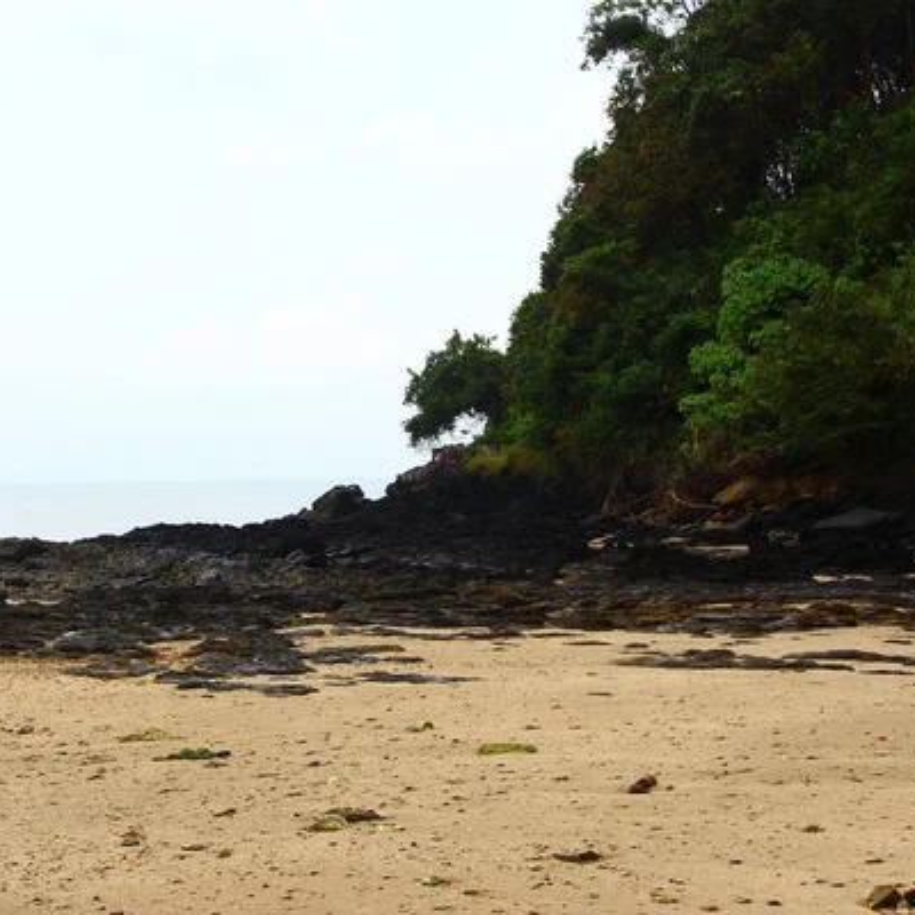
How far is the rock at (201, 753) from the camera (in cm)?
775.4
